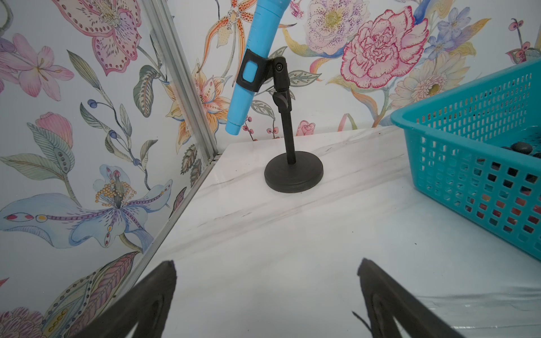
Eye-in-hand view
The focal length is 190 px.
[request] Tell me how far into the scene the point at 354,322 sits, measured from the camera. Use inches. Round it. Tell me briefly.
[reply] Measured from the camera, the point at 354,322 is 7 in away.
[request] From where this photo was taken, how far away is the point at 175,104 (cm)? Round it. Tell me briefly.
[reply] From the viewpoint of this photo, the point at 175,104 is 45 cm away.
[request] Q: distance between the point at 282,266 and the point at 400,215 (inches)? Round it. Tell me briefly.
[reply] The distance from the point at 282,266 to the point at 400,215 is 6 in.
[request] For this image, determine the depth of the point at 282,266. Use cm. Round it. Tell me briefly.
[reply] The point at 282,266 has a depth from the camera of 22 cm.
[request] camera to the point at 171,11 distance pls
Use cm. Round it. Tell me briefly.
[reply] From where the picture was taken, the point at 171,11 is about 40 cm away.
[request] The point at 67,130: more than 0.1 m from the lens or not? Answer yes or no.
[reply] yes
